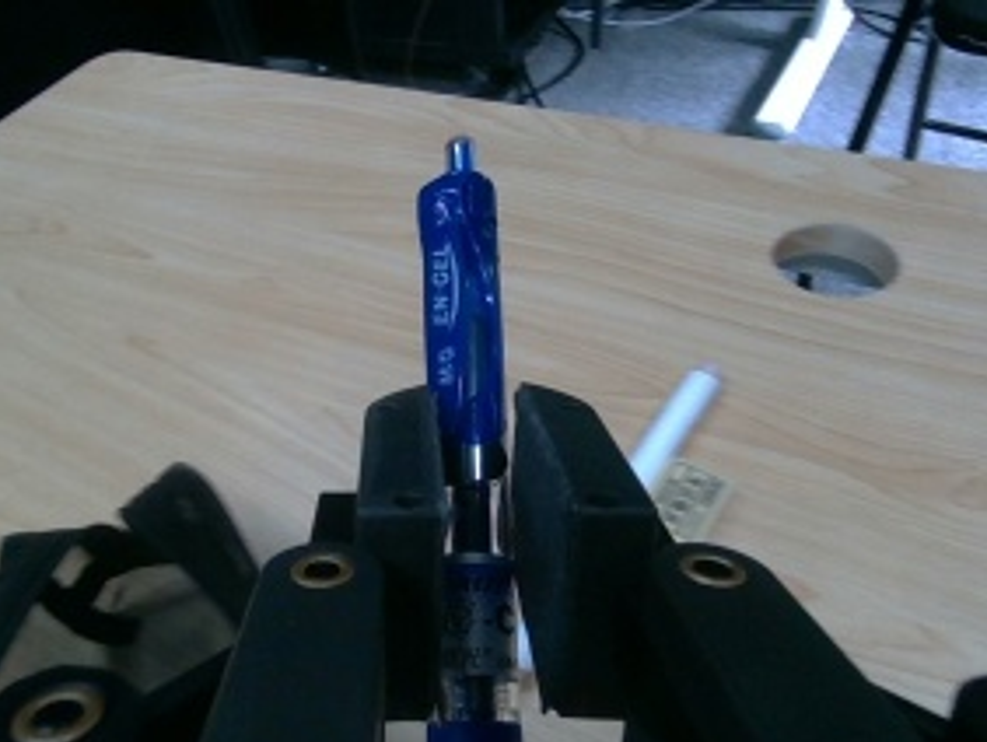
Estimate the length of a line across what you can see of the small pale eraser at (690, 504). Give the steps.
Real size ≈ 1.8 cm
Opposite edges: (662, 490), (715, 517)
Size in the image = √((715 − 662)² + (517 − 490)²) = 59 px
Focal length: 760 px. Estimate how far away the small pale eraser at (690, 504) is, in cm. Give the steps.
Depth = focal length × real size ÷ size in the image = 760 × 1.8 ÷ 59 = 23.2 cm
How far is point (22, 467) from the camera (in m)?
0.326
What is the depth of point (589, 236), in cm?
36.7
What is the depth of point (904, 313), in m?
0.305
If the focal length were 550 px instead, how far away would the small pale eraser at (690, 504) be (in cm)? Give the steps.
Depth = focal length × real size ÷ size in the image = 550 × 1.8 ÷ 59 = 16.8 cm
